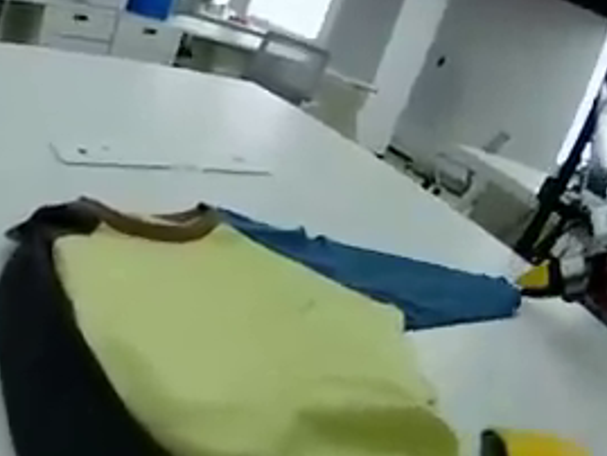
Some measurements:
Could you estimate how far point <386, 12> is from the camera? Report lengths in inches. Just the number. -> 170.6
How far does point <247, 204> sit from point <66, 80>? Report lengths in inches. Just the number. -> 16.8
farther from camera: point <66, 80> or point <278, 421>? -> point <66, 80>
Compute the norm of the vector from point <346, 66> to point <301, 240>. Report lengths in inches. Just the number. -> 177.6
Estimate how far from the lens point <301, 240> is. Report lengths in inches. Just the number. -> 19.0
